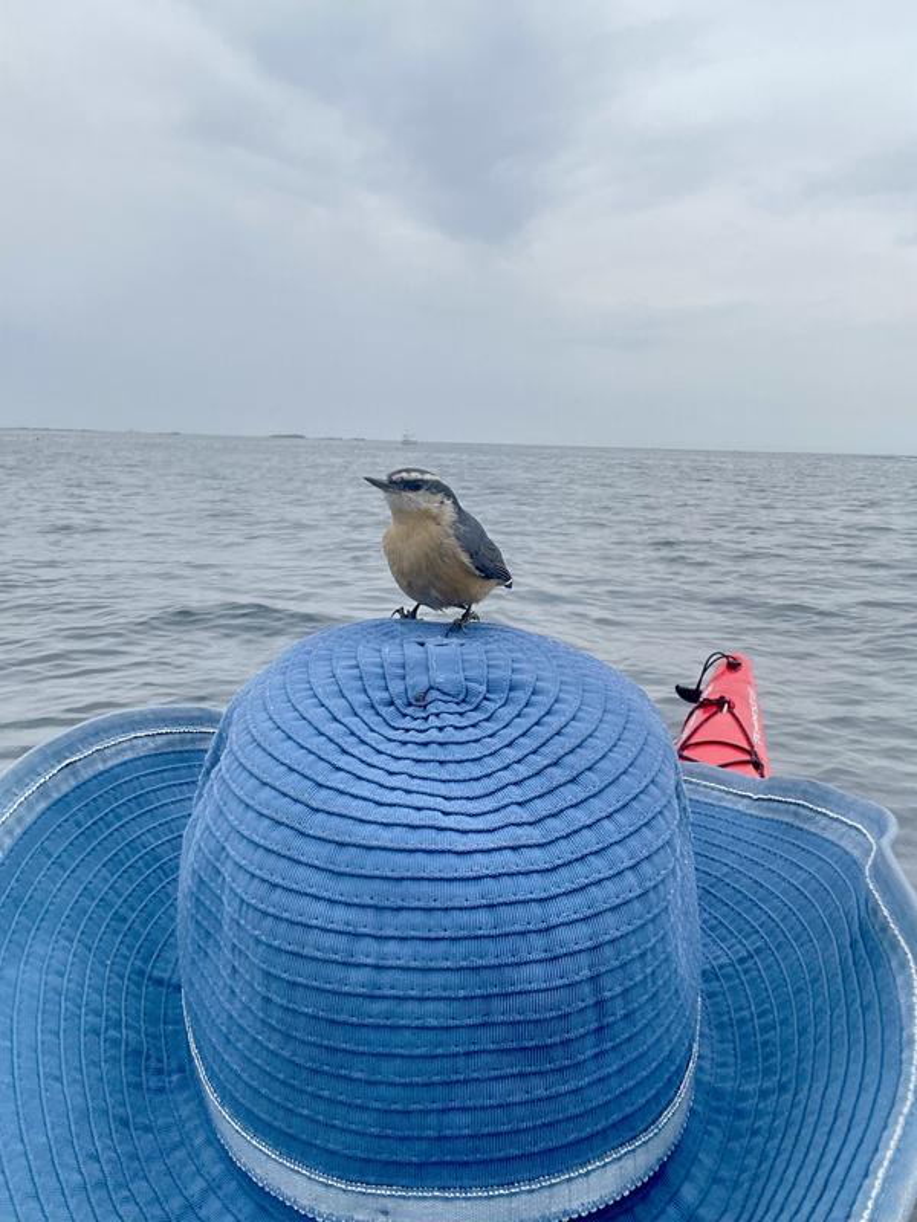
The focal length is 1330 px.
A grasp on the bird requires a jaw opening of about four centimetres.
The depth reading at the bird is fifty-four centimetres.
